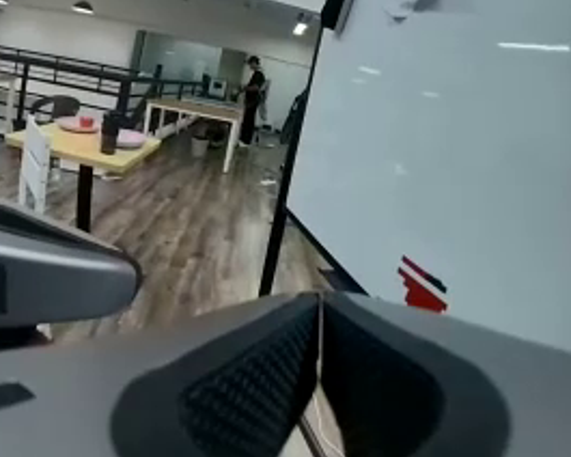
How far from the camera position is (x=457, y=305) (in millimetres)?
416

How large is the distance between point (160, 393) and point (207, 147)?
490.6 cm

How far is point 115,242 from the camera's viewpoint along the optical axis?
2.114 metres

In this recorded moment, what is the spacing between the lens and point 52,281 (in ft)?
0.352

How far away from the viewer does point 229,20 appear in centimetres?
406.3

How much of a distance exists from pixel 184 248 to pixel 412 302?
1.977 metres

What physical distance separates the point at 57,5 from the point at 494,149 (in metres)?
5.741

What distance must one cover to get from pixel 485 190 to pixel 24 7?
20.309ft

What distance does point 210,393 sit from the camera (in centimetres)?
7.8

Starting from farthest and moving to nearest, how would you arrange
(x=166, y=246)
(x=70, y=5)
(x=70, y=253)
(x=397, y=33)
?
(x=70, y=5) > (x=166, y=246) > (x=397, y=33) > (x=70, y=253)

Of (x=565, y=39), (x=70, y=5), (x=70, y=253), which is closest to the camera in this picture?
(x=70, y=253)

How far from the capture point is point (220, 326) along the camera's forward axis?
3.89 inches

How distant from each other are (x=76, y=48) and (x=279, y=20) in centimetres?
311.6

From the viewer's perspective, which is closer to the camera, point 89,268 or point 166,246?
point 89,268

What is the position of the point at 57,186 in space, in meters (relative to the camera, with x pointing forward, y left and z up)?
(2.633, 2.020, 0.261)

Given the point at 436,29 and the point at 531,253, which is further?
the point at 436,29

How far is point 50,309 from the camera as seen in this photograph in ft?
0.360

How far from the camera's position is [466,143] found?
1.271 ft

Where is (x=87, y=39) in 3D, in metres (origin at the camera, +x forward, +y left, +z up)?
(3.921, 3.033, 2.556)

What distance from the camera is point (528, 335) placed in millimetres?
321

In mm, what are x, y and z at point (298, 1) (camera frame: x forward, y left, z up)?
(2875, -95, 2370)

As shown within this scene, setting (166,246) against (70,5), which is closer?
(166,246)

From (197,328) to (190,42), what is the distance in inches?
200.05
